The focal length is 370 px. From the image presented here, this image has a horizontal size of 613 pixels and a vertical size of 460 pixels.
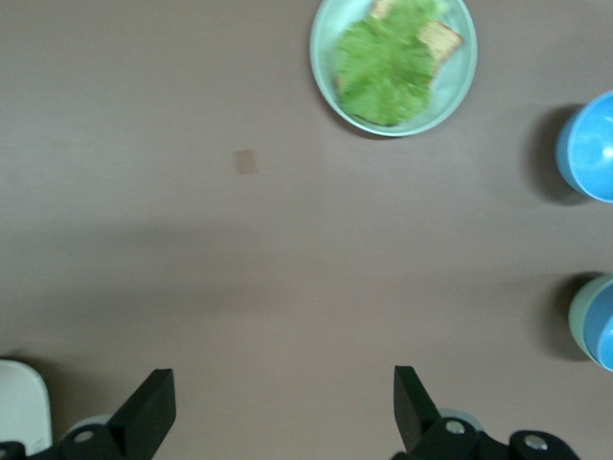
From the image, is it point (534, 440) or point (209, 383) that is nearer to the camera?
point (534, 440)

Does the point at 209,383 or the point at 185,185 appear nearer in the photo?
the point at 185,185

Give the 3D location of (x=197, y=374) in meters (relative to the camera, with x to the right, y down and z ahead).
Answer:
(-0.153, 0.191, 0.505)

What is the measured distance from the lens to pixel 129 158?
45.9 centimetres

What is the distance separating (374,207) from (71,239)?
390mm

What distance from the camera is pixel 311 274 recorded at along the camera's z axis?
495mm

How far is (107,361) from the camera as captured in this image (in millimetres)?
494

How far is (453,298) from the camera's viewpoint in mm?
513

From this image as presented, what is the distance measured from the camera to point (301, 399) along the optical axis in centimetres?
51.9

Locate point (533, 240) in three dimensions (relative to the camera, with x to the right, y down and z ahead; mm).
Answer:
(308, 8, 508)

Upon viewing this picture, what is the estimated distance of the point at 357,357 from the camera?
516mm

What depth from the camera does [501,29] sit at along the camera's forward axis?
1.530ft

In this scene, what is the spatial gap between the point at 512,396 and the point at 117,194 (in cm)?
61.7

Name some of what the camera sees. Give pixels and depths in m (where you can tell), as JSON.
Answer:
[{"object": "green bowl", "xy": [577, 316], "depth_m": 0.488}, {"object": "green plate", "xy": [460, 87], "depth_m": 0.452}, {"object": "blue bowl", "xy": [601, 332]}]

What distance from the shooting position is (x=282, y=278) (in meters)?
0.493

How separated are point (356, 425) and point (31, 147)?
564mm

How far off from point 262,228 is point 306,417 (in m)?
0.276

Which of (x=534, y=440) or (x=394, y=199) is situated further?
(x=394, y=199)
